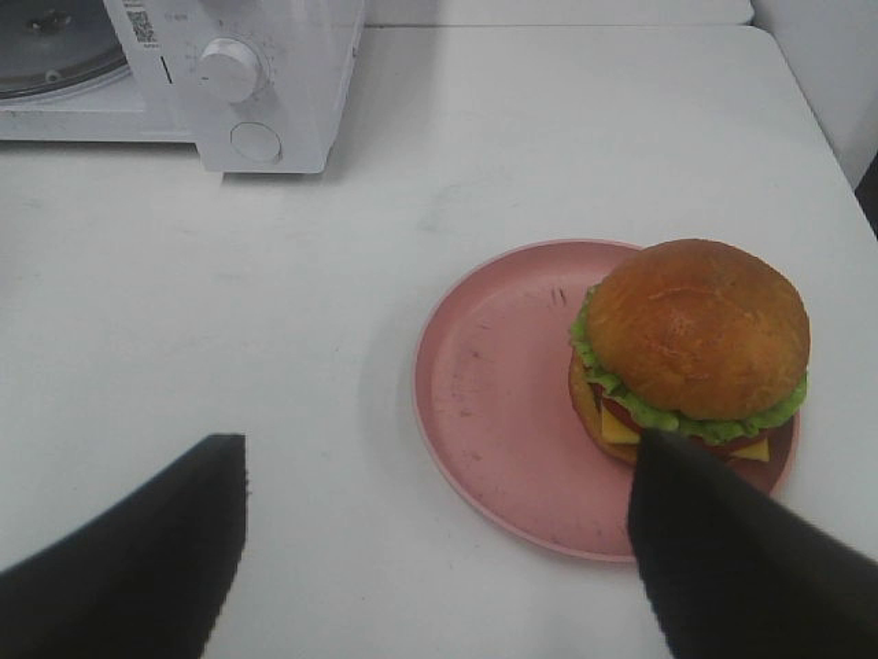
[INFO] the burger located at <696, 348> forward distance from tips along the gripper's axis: 18 cm
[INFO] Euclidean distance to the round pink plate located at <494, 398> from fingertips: 28 cm
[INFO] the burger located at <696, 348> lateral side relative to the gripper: right
